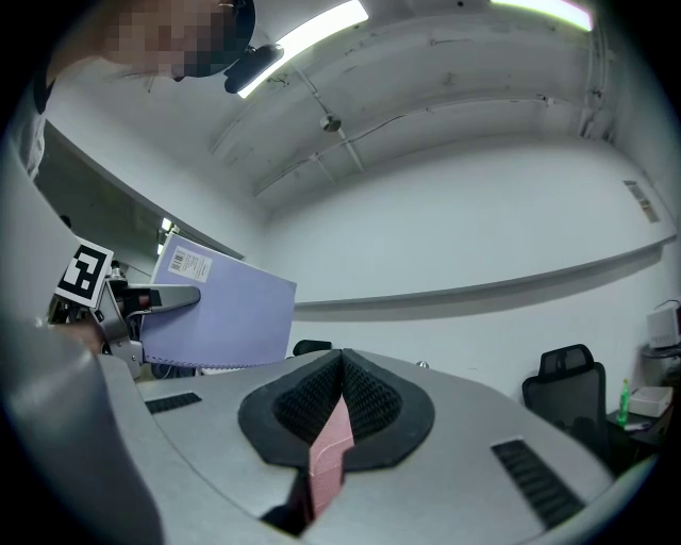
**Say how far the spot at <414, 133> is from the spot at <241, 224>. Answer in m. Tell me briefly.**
The Euclidean distance from the spot at <414, 133> to the spot at <241, 224> measures 2.54 metres.

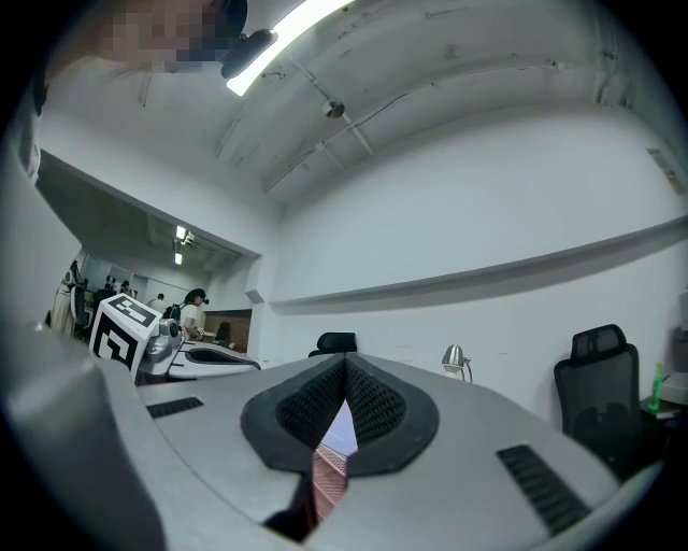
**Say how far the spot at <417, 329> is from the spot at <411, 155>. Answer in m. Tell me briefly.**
The Euclidean distance from the spot at <417, 329> to the spot at <411, 155> measures 1.63 metres.

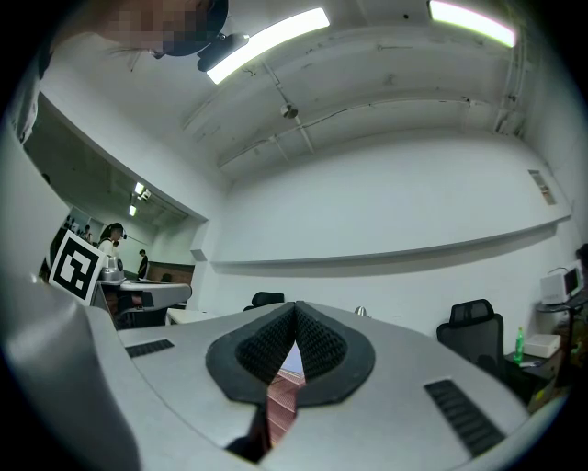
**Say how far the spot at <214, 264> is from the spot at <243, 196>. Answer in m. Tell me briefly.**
The Euclidean distance from the spot at <214, 264> to the spot at <243, 196> measures 1.21 metres.

